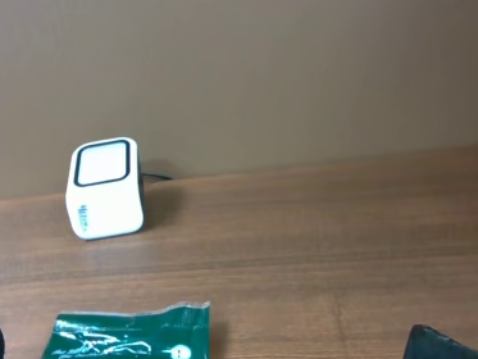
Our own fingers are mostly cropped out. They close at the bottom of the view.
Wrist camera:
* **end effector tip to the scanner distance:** 0.43 meters
